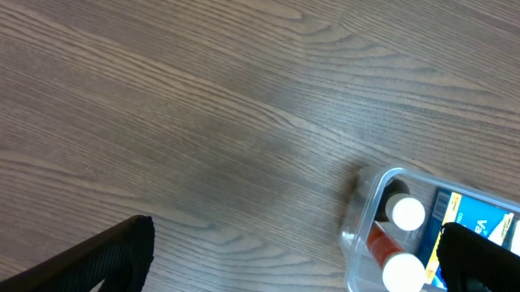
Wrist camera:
The remaining forward travel before the fingers are even with the smaller dark bottle seen at <401, 209> is 13.2 centimetres.
Horizontally, the white cap seen at <402, 270> is offset from the gripper to the right.
The along-axis distance from the fingertips to the white cap seen at <402, 270> works out to 9.2 centimetres.
